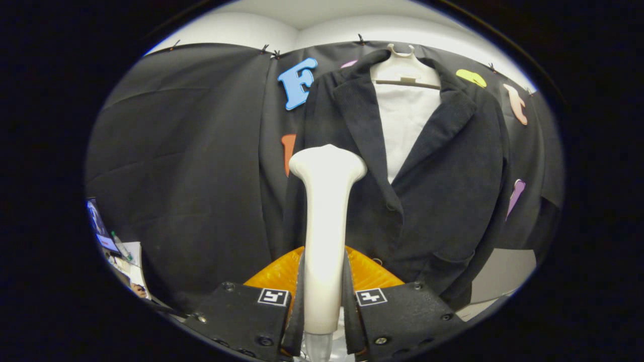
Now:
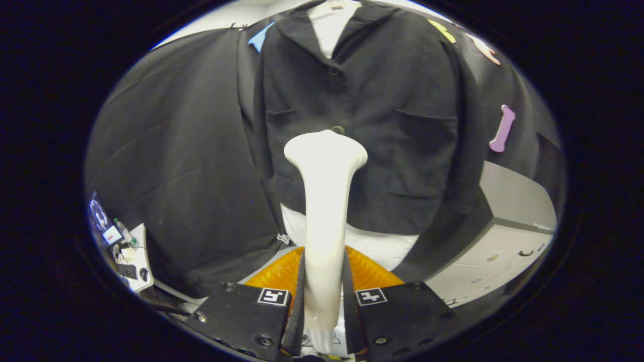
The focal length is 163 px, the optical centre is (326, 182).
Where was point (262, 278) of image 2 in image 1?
on the gripper
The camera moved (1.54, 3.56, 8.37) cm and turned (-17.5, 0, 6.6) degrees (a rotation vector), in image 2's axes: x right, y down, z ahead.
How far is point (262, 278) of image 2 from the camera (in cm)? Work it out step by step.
In image 1: it moves with the camera, so can't triangulate
Depth by eye ≈ 8.1 cm
